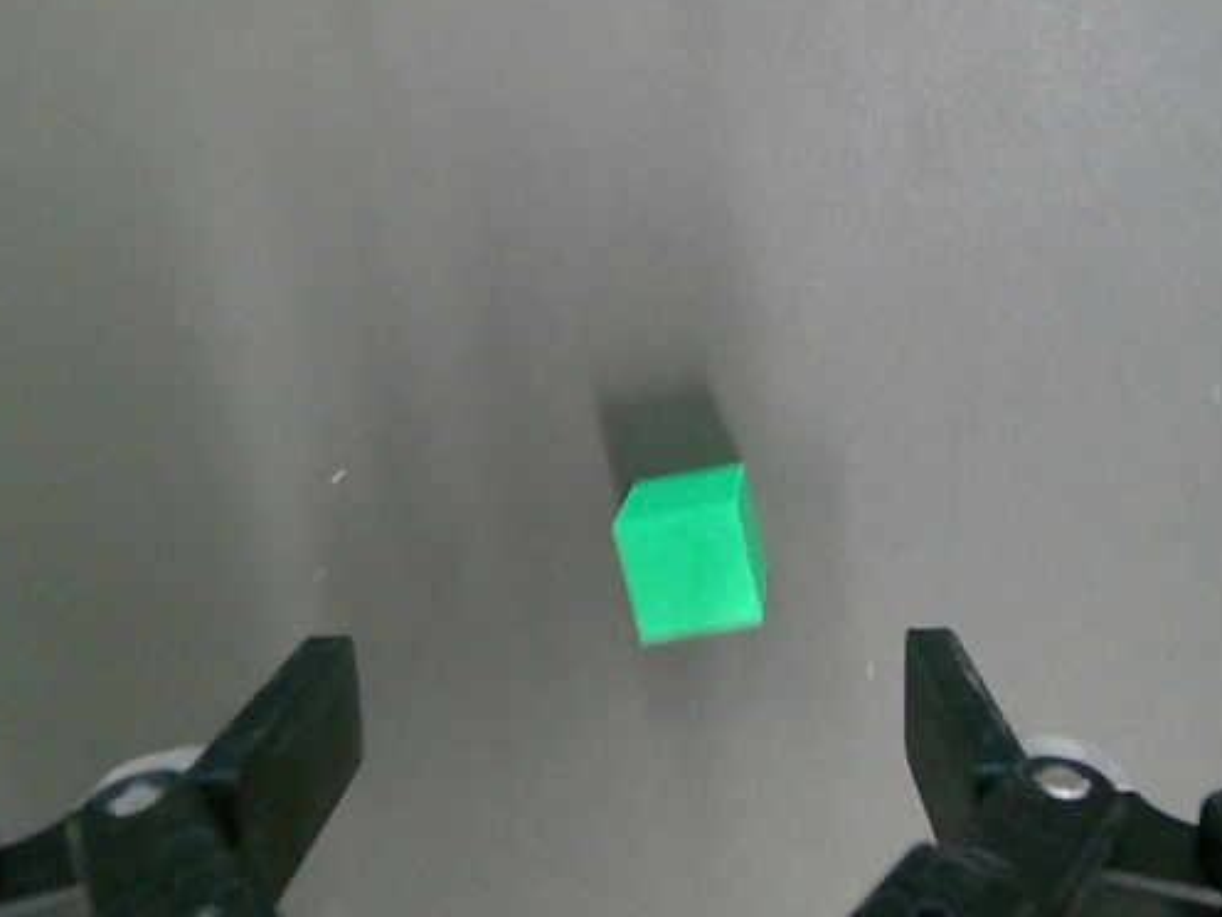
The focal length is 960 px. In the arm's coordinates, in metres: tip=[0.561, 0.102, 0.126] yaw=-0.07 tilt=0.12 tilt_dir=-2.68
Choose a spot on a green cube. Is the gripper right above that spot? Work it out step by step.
Green cube: at (688, 555)
Where the gripper would land: (692, 515)
Gap right in the picture: about -0.001 m
Gap up in the picture: about -0.011 m
Picture right, in the arm's axes = (cos(yaw), sin(yaw)) = (cos(-0.07), sin(-0.07)) = (0.998, -0.070)
Picture up, in the arm's axes = (-sin(yaw), cos(yaw)) = (0.070, 0.998)
Move = gap right * picture right + gap up * picture up = -0.001 * (0.998, -0.070) + (-0.011) * (0.070, 0.998) = (-0.002, -0.011) m
Goal = tip + move = (0.561, 0.102) + (-0.002, -0.011) = (0.559, 0.091) m
Distance to move = sqrt((-0.002)^2 + (-0.011)^2) = 0.011 m
Lined up (within 0.02 m)? 0.011 < 0.02, so yes
